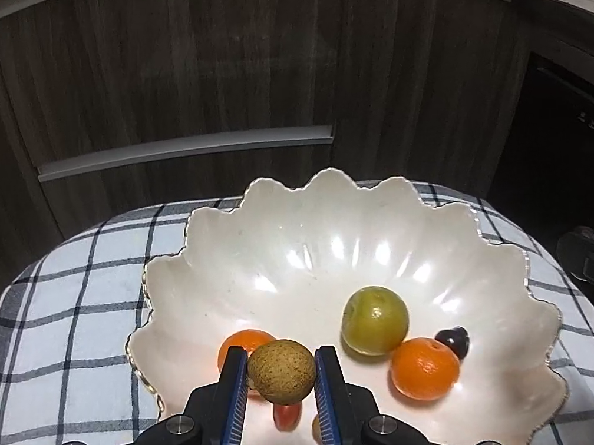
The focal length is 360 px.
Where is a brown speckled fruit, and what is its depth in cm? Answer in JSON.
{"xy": [283, 373], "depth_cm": 10.6}
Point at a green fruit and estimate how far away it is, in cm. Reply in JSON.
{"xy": [374, 325], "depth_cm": 22.5}
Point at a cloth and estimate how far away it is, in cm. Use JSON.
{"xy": [56, 378], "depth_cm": 23.2}
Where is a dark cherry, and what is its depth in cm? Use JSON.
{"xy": [456, 338], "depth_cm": 23.3}
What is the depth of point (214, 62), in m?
0.51
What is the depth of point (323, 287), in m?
0.30
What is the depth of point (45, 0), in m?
0.36
